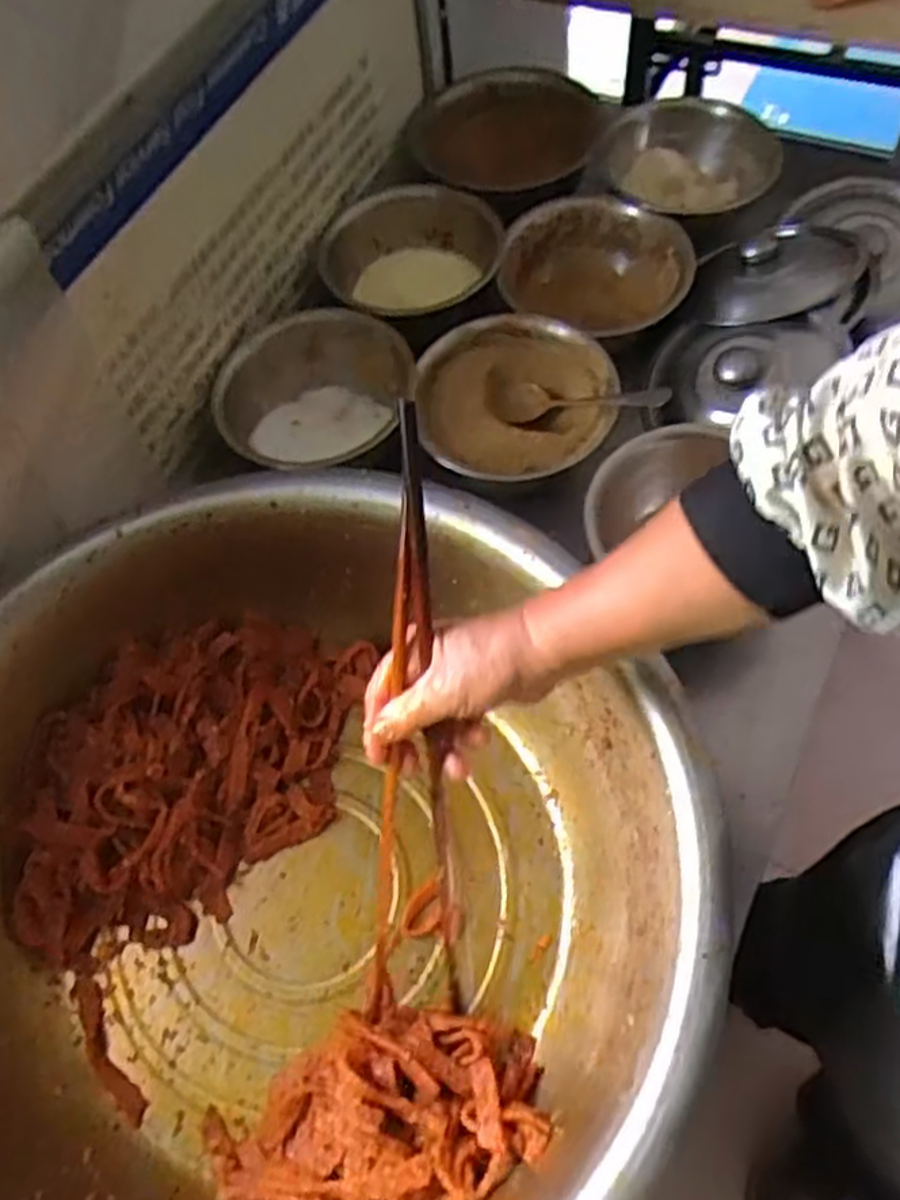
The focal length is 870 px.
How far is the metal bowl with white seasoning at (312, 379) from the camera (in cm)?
83.1
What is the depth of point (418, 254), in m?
0.866
